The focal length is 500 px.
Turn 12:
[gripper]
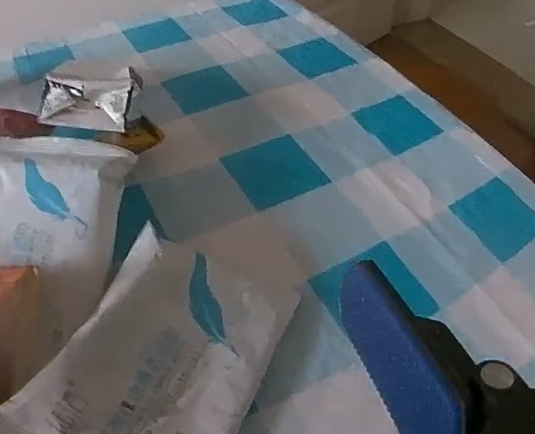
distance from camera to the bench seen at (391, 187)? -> about 33.1 centimetres
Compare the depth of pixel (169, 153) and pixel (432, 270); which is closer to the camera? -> pixel (432, 270)
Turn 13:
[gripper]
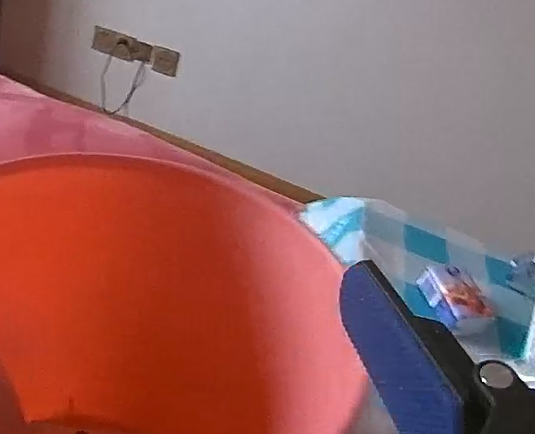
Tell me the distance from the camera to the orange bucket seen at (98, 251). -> about 28.2 centimetres
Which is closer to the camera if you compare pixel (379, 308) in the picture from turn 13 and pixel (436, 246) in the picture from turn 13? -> pixel (379, 308) in the picture from turn 13
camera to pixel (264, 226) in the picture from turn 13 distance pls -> about 27.3 centimetres
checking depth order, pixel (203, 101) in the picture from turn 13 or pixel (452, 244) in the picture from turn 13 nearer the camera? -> pixel (452, 244) in the picture from turn 13
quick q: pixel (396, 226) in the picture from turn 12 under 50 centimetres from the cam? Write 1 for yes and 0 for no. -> 1
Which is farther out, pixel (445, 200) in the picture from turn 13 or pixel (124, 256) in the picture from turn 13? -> pixel (445, 200) in the picture from turn 13
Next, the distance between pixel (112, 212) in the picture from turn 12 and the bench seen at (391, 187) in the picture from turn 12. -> about 18.4 centimetres
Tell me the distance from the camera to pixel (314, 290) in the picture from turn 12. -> about 27.2 centimetres
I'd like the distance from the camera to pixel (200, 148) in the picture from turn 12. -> about 34.6 centimetres
